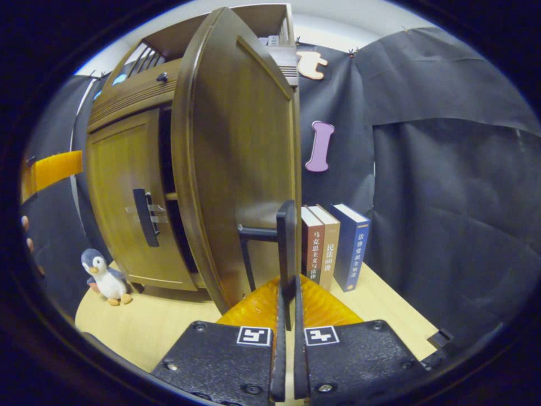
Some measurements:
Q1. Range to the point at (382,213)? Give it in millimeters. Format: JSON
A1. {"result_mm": 900}

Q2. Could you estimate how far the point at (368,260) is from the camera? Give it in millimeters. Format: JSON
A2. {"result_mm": 1030}

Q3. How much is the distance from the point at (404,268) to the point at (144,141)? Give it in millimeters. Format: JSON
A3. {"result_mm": 1158}

